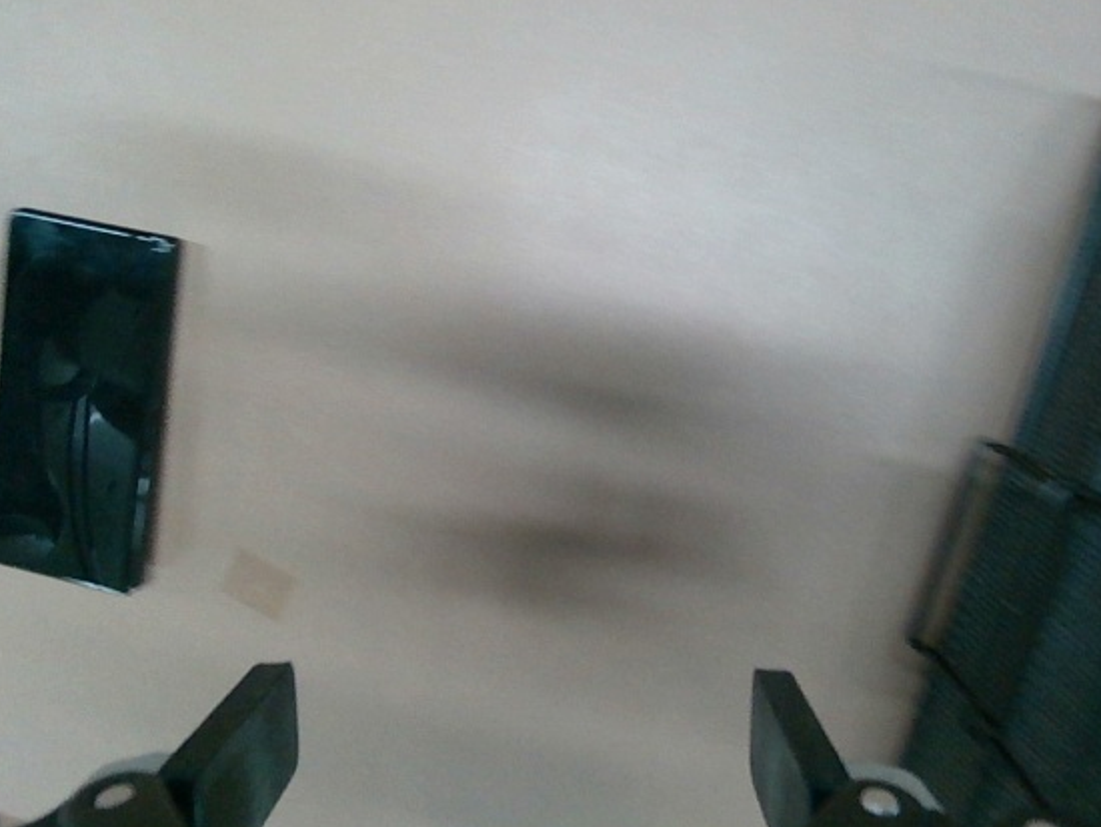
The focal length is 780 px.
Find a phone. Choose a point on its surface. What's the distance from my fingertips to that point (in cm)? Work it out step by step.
Where the fingertips would meet: at (530, 685), depth ≈ 16.4 cm
Phone: at (89, 301), depth ≈ 32.5 cm
Forward = object depth - fingertip depth = 32.5 - 16.4 = 16.1 cm
Right of the fingertips ≈ -19.7 cm
Down from the fingertips ≈ -10.3 cm
Total distance = sqrt(forward^2 + right^2 + down^2) = sqrt(16.1^2 + (-19.7)^2 + (-10.3)^2) = 27.4 cm
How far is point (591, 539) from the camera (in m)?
0.33
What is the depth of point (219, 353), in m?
0.33
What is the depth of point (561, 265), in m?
0.31
